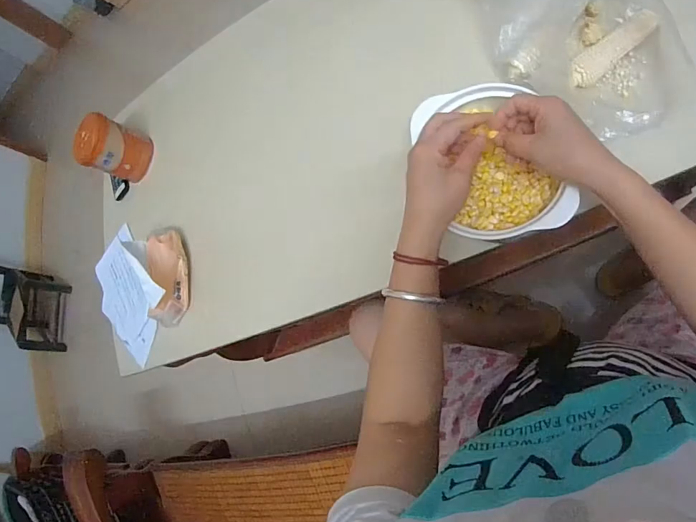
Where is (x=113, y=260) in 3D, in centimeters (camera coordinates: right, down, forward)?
(-50.6, 1.0, 84.2)

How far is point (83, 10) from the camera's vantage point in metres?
1.978

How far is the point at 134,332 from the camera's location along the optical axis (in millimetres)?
810

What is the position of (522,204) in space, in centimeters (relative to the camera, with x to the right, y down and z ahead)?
(18.4, -5.9, 43.8)

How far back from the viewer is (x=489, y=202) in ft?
1.477

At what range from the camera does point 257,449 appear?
1.270 m

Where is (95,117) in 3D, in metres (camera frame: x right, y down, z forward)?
(-0.520, -0.257, 0.736)

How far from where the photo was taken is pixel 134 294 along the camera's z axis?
31.96 inches

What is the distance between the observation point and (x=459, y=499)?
0.262 m

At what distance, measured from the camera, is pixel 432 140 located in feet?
1.299

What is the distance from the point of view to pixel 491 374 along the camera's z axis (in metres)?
0.569

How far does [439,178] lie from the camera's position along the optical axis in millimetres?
392
